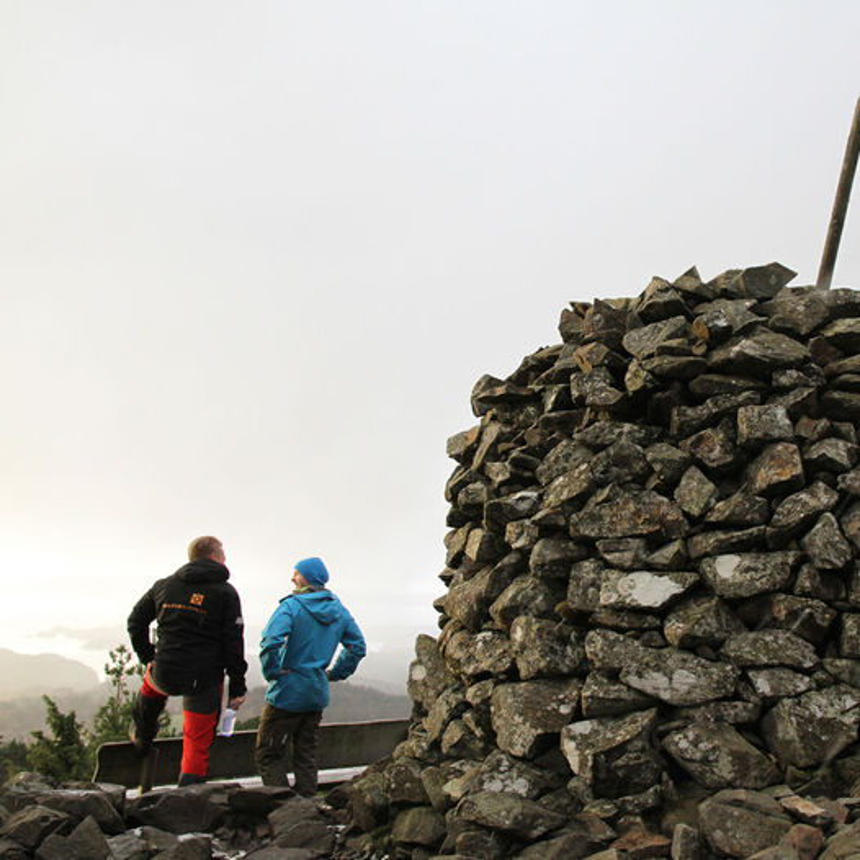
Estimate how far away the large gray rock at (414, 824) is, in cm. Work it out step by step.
Edges: (391, 828), (445, 828)
Physical size ≈ 38.5 cm
Size in pixels = 445 - 391 = 54 px
Focal length ≈ 690 px
Distance from the camera = focal length * physical size / size in pixels = 690 * 38.5 / 54 = 491.9 cm
